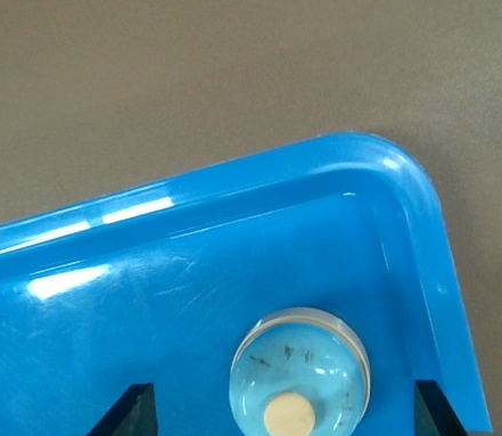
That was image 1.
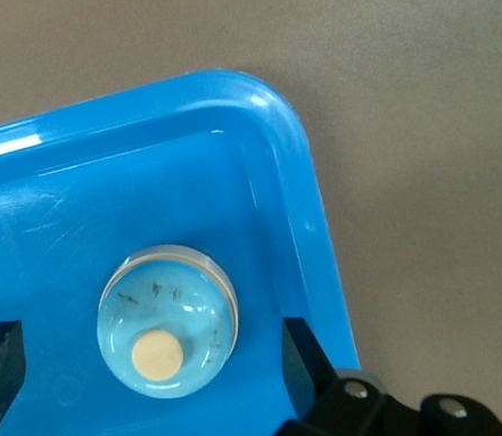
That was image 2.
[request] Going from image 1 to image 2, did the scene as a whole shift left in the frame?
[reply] yes
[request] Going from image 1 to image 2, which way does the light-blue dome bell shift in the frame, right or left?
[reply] left
